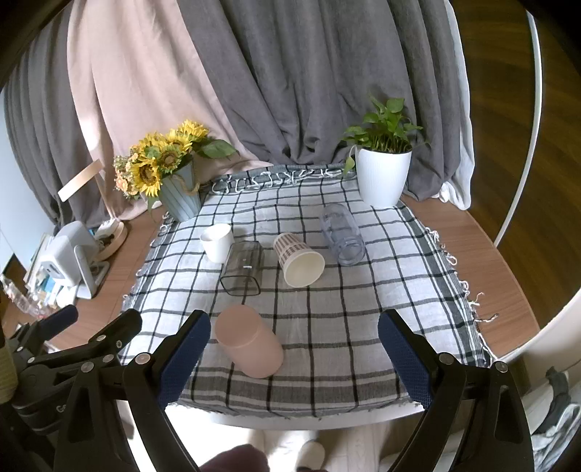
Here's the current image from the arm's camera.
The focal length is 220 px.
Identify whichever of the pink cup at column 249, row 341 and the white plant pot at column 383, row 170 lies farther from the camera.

the white plant pot

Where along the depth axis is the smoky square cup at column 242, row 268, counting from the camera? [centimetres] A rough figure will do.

37 cm

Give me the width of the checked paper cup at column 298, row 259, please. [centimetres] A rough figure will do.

6 cm

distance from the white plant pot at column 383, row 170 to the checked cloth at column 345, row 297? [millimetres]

292 mm

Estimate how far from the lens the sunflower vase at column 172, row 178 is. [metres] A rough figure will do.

0.49 m

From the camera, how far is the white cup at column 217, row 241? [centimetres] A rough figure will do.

41 cm

